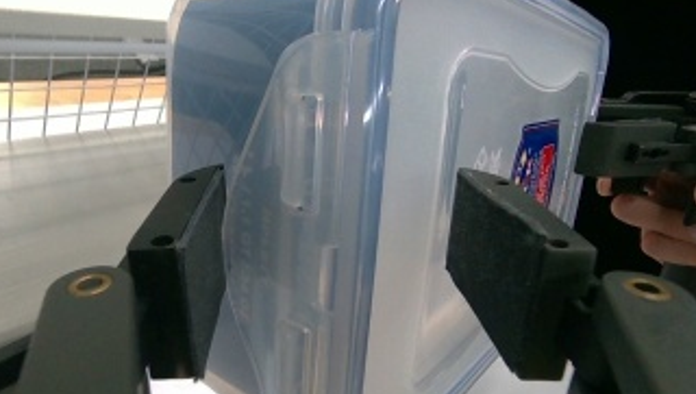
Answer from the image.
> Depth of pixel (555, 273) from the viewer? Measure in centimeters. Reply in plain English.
The range from the camera to pixel (555, 273) is 7.8 cm.
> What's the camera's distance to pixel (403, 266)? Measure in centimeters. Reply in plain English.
Along the camera's viewing axis, pixel (403, 266) is 11.7 cm out.
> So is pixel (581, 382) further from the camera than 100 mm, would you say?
No.
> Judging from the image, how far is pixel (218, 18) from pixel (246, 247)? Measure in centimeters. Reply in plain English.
From pixel (218, 18) to pixel (246, 247) it is 5.6 cm.
